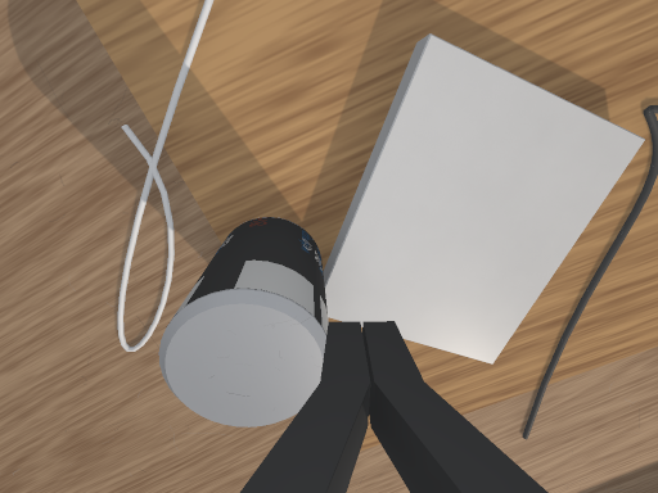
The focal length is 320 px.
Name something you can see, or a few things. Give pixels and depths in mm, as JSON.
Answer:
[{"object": "box", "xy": [469, 203], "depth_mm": 207}, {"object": "can", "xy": [251, 328], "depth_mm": 130}]

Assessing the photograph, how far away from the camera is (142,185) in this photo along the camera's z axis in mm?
214

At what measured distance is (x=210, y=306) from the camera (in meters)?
0.126

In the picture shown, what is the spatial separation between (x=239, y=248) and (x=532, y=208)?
0.610ft

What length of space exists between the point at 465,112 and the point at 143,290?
0.820 ft

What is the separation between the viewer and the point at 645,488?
0.374 meters

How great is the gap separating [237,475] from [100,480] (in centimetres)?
12.9

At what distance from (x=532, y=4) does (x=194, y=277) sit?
0.279 m

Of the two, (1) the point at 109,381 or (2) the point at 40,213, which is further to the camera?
(1) the point at 109,381

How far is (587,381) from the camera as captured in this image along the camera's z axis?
0.306m

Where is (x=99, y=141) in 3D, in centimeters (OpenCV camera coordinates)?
(-14.3, -6.5, 20.2)

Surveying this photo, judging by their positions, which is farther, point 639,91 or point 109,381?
point 109,381

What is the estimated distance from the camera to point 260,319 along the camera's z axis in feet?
0.422

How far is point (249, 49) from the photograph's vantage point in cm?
18.9

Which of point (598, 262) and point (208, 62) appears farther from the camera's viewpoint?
point (598, 262)

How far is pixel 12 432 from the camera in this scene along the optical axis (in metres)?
0.283

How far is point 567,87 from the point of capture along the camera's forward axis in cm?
20.8

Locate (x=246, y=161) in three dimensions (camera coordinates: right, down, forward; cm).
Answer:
(-5.4, -5.6, 21.2)
